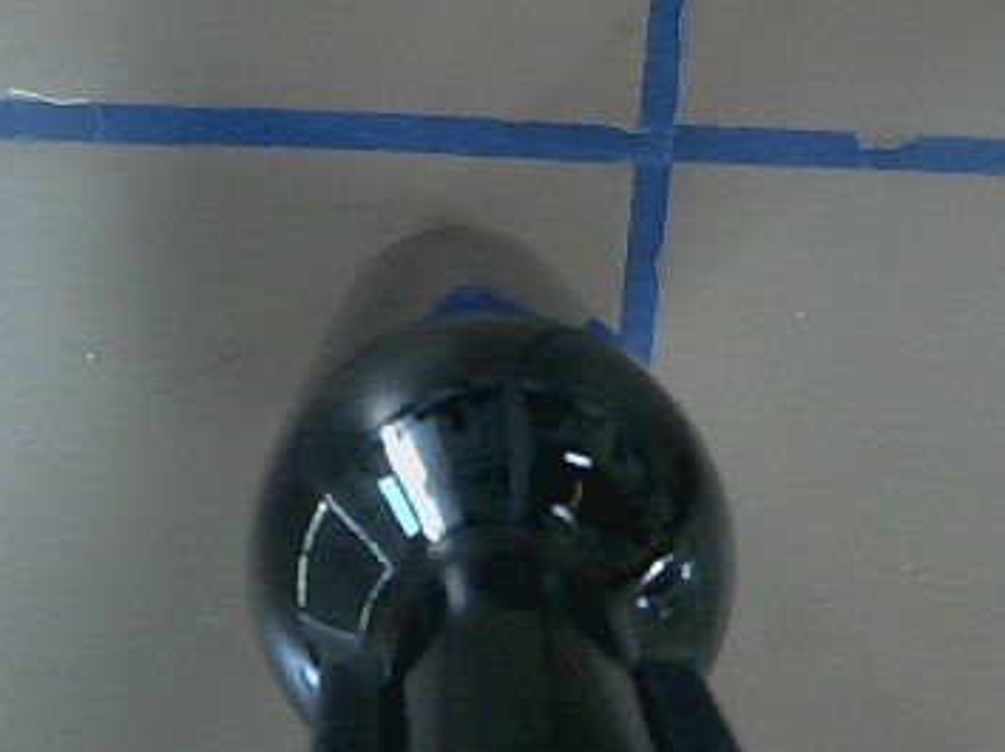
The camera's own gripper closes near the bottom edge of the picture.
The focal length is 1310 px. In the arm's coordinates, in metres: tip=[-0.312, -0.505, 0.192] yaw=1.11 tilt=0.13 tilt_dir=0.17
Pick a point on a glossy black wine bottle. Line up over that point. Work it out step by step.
Glossy black wine bottle: at (489, 498)
Spot straight below the gripper: (399, 336)
Gap right in the picture ≈ 0.001 m
Gap up in the picture ≈ 0.023 m, after correcting for the viewing angle (in raw pixels, the point is below the landing spot)
Picture right, in the arm's axes = (cos(yaw), sin(yaw)) = (cos(1.11), sin(1.11)) = (0.445, 0.896)
Picture up, in the arm's axes = (-sin(yaw), cos(yaw)) = (-0.896, 0.445)
Move = gap right · picture right + gap up · picture up = 0.001 · (0.445, 0.896) + 0.023 · (-0.896, 0.445) = (-0.020, 0.011) m
Target = tip + move = (-0.312, -0.505) + (-0.020, 0.011) = (-0.332, -0.494) m
Length of the move = √((-0.020)² + 0.011²) = 0.023 m
Lined up already (within 0.02 m)? 0.023 ≥ 0.02, so no
